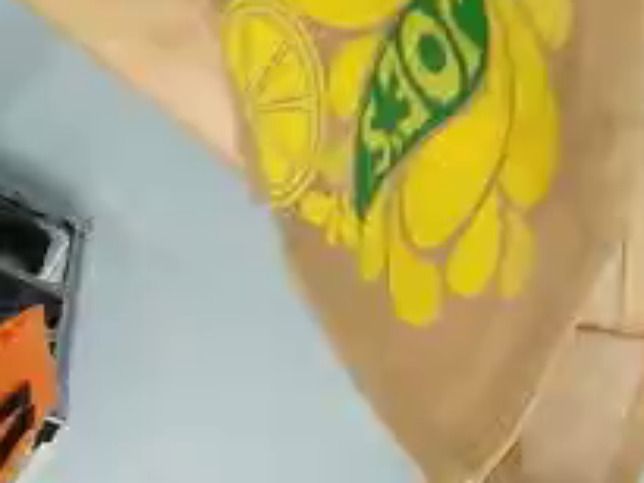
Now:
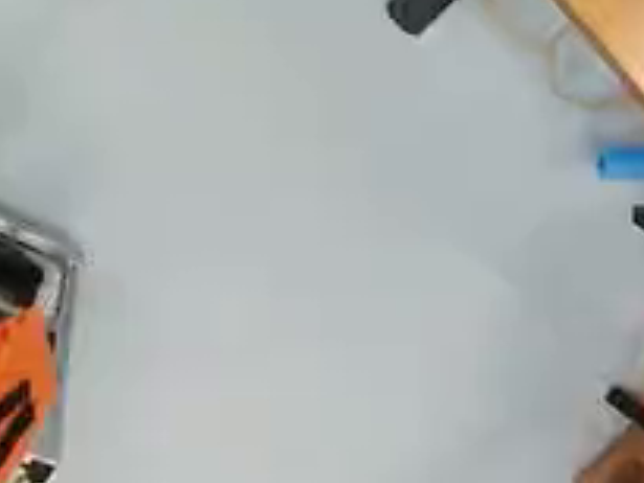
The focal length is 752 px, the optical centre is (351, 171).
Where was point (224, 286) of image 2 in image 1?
[151, 371]
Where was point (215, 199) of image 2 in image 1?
[138, 292]
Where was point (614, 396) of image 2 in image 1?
hidden
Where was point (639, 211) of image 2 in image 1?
hidden
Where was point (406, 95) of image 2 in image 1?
hidden
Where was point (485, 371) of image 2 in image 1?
hidden
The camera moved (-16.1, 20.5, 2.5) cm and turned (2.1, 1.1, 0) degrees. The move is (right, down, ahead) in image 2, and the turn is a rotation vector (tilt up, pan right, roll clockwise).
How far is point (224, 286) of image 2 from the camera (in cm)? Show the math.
Same point in image 1: (151, 371)
Lens distortion: small
With the camera's turn undone = (151, 371) rotated by (-2.1, -1.1, 0) degrees = (133, 402)
Shift in y = 402 − 286 = 116 px
Pixels from centre = 402 − 171 = 231 px
Depth = (focal length × move down − pixels from centre × move ahead) ÷ shift = (752 × 20.5 − 231 × 2.5) ÷ 116 = (15416 − 577.5) ÷ 116 = 14838.5 ÷ 116 = 127.9 cm
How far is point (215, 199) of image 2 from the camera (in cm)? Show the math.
Same point in image 1: (138, 292)
Lens distortion: small
With the camera's turn undone = (138, 292) rotated by (-2.1, -1.1, 0) degrees = (121, 321)
Shift in y = 321 − 199 = 122 px
Pixels from centre = 321 − 171 = 150 px
Depth = (focal length × move down − pixels from centre × move ahead) ÷ shift = (752 × 20.5 − 150 × 2.5) ÷ 122 = (15416 − 375) ÷ 122 = 15041 ÷ 122 = 123.3 cm
